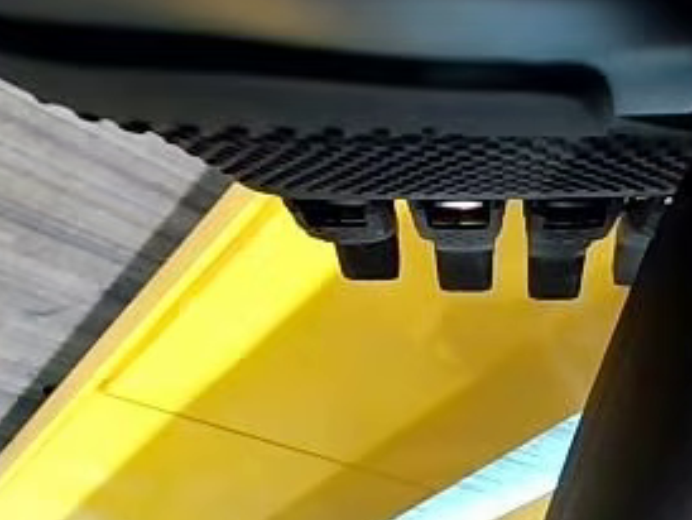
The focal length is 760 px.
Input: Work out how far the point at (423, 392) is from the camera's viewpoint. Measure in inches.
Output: 30.8 inches from the camera.
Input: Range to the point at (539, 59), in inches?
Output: Around 2.1 inches.
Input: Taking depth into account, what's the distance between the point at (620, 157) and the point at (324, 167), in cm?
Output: Looks like 3.1 centimeters.
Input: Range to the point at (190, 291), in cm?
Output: Somewhere near 66.7 centimeters.
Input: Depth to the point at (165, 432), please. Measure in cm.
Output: The depth is 82.7 centimeters.
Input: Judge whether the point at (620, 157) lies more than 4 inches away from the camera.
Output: nope
